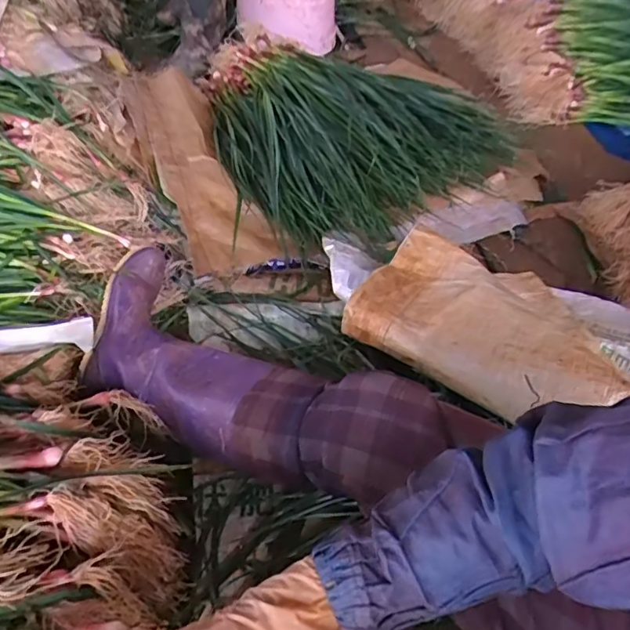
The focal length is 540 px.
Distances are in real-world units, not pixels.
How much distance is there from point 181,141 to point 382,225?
1.345 feet

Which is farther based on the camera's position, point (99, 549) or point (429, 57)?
point (429, 57)

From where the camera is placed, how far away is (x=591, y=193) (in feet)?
3.66

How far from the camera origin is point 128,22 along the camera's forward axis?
1.40m

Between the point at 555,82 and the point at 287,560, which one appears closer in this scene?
the point at 287,560

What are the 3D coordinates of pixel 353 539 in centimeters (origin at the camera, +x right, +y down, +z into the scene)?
(2.4, 14.2, 34.0)

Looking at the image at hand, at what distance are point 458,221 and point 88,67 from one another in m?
0.86

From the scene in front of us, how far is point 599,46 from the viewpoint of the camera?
4.143 ft

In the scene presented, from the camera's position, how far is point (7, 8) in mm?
1104

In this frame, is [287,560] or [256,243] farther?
[256,243]

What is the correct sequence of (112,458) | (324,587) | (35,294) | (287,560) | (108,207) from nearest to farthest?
1. (324,587)
2. (112,458)
3. (287,560)
4. (35,294)
5. (108,207)

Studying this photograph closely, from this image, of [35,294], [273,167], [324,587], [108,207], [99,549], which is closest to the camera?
[324,587]

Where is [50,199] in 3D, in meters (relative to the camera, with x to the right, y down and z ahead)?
(-0.412, -0.180, 0.840)

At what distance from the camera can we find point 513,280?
936 millimetres

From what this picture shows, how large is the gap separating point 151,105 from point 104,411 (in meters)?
0.67

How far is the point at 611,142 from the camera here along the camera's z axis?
142.1cm

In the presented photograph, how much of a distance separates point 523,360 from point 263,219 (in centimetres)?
49.8

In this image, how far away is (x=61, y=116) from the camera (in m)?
0.88

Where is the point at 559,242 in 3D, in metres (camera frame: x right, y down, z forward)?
(0.485, -0.144, 1.069)

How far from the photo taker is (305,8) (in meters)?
1.37

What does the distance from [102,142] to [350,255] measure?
1.557 ft

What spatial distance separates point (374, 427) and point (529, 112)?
120.2 cm

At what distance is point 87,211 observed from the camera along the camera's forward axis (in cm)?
85.1
